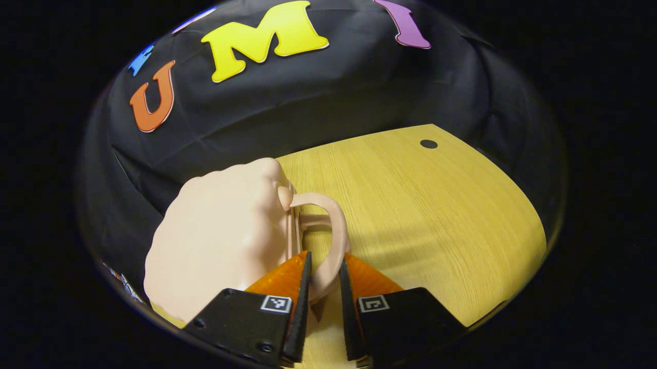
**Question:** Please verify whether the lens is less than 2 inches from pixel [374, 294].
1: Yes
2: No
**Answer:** 2

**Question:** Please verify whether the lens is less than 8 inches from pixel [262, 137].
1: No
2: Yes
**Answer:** 1

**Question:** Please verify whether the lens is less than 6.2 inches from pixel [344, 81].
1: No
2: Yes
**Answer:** 1

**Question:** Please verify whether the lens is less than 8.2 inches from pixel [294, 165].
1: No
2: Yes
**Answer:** 1

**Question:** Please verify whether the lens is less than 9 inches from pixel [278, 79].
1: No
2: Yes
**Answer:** 1

